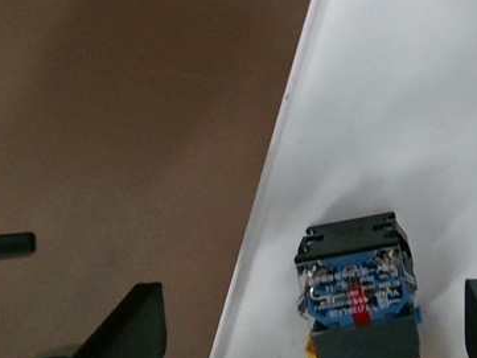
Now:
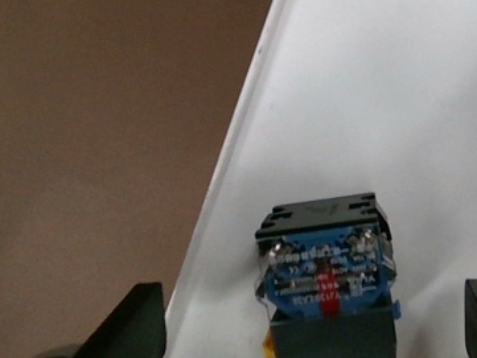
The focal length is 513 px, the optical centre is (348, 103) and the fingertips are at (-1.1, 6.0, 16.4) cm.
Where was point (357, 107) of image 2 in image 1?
[375, 139]
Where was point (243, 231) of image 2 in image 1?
[282, 251]
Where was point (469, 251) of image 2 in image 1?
out of view
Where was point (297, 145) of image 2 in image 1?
[325, 175]
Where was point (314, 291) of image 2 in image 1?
[347, 305]
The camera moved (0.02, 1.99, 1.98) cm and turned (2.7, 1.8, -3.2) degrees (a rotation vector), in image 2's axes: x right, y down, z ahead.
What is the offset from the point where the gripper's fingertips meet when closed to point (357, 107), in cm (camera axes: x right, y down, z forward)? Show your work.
Match in image 1: (375, 139)
Lens distortion: small
Corrected for the turn = (375, 139) rotated by (-2.7, -1.8, 3.2) degrees = (356, 164)
Disparity in y = 164 - 107 = 57 px
Pixels from centre = 164 - 103 = 61 px
Depth = (focal length * move down - pixels from centre * move ahead) / disparity = (513 * 1.99 - 61 * 1.98) / 57 = (1020.87 - 120.78) / 57 = 900.09 / 57 = 15.8 cm
Right of the camera = (x - centre x) * depth / focal length = (357 - 348) * 15.8 / 513 = 0.3 cm
Down from the camera = (y - centre y) * depth / focal length = (107 - 103) * 15.8 / 513 = 0.1 cm
Offset = (right, down, depth) - fingertips = (0.3, 0.1, 15.8) - (-1.1, 6.0, 16.4) = (1.4, -5.9, -0.6) cm
Between the fingers? no
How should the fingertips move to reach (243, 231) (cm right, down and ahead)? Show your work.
Match in image 1: (282, 251)
Lens distortion: small
Corrected for the turn = (282, 251) rotated by (-2.7, -1.8, 3.2) degrees = (255, 274)
Disparity in y = 274 - 231 = 43 px
Pixels from centre = 274 - 103 = 171 px
Depth = (focal length * move down - pixels from centre * move ahead) / disparity = (513 * 1.99 - 171 * 1.98) / 43 = (1020.87 - 338.58) / 43 = 682.29 / 43 = 15.9 cm
Right of the camera = (x - centre x) * depth / focal length = (243 - 348) * 15.9 / 513 = -3.3 cm
Down from the camera = (y - centre y) * depth / focal length = (231 - 103) * 15.9 / 513 = 4.0 cm
Offset = (right, down, depth) - fingertips = (-3.3, 4.0, 15.9) - (-1.1, 6.0, 16.4) = (-2.2, -2.0, -0.5) cm
Between the fingers? no
